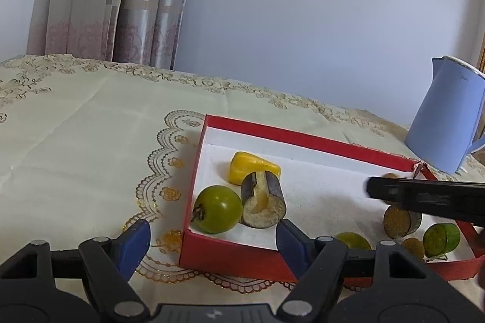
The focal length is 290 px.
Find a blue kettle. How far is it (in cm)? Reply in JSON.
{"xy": [444, 124], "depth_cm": 44.1}
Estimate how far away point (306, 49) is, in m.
1.070
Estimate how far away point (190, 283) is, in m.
0.167
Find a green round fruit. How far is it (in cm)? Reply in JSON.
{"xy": [217, 209], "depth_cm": 19.1}
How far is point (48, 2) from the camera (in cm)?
64.5
